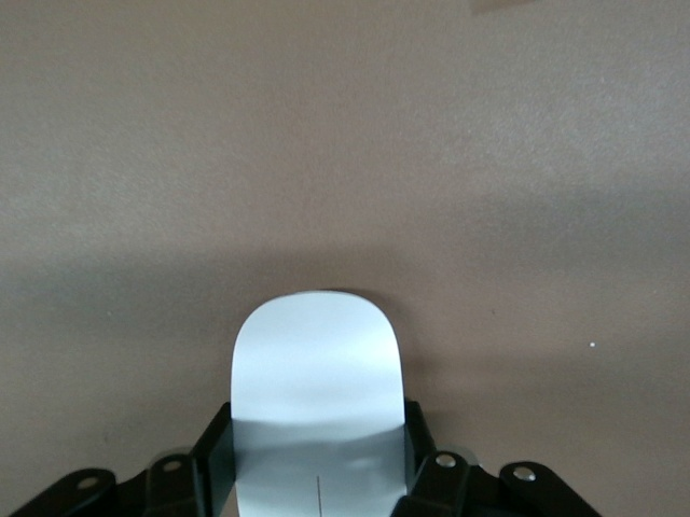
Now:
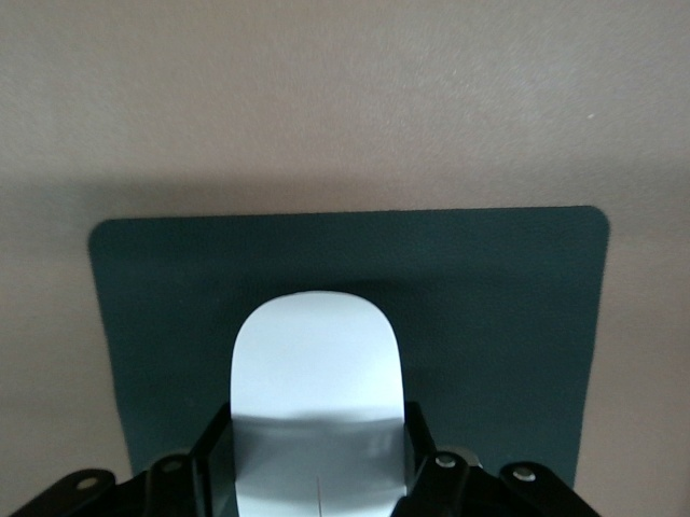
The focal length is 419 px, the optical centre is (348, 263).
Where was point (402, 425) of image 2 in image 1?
on the gripper
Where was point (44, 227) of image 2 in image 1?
out of view
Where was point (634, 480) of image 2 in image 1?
out of view
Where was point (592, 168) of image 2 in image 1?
out of view
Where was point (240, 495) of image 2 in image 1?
moved
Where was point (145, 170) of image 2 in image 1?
out of view
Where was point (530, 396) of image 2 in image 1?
out of view
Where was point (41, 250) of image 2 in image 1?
out of view
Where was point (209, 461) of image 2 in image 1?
on the gripper
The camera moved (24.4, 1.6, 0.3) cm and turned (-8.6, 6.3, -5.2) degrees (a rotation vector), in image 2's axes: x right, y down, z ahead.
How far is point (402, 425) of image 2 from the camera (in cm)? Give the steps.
Match in image 1: it moves with the camera, so can't triangulate
Depth ≈ 14.1 cm
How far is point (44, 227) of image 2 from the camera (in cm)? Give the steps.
Match in image 1: out of view, so can't triangulate
Depth ≈ 15.7 cm
